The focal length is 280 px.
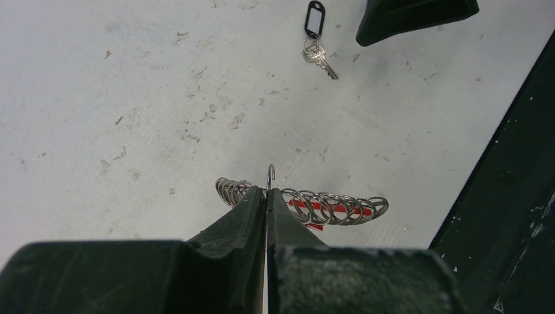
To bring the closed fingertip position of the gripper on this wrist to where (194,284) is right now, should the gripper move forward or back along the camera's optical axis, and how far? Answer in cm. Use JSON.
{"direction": "back", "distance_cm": 10.7}

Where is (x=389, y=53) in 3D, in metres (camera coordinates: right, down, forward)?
(0.124, -0.116, 0.306)

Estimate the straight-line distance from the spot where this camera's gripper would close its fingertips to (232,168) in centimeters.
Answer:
15.4

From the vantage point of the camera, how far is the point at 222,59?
328 millimetres

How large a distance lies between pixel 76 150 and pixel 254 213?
12.39 inches

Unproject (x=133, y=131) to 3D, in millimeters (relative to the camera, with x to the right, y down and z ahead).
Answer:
(-162, -33, 321)

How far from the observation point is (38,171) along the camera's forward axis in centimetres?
32.4

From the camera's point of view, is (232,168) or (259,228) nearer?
(259,228)

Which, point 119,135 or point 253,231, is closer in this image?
point 253,231

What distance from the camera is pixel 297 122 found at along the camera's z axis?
0.301 metres

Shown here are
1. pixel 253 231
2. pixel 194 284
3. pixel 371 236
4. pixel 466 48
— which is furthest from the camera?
pixel 466 48

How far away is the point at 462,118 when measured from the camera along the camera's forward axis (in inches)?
11.06

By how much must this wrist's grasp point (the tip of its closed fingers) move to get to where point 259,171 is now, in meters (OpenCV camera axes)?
(-0.012, -0.005, 0.144)

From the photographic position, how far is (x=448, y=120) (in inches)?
11.11

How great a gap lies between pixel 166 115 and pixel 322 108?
0.175m

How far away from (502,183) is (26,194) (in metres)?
0.501

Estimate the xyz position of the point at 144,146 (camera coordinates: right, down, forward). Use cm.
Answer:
(-14.7, -1.6, 31.6)

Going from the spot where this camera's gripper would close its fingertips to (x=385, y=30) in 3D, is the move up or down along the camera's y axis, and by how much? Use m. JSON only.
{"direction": "up", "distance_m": 0.113}

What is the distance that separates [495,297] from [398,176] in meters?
0.130

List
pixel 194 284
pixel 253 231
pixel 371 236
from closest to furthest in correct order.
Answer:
pixel 194 284
pixel 253 231
pixel 371 236

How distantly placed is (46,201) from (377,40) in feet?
1.237

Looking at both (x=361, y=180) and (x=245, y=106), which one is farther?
(x=245, y=106)

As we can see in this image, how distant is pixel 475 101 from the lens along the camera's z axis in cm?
28.3

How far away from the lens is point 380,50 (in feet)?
1.009

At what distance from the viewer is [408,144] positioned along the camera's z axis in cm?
28.1

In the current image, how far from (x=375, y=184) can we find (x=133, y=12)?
1.189 ft

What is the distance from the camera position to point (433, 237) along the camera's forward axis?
0.853 ft
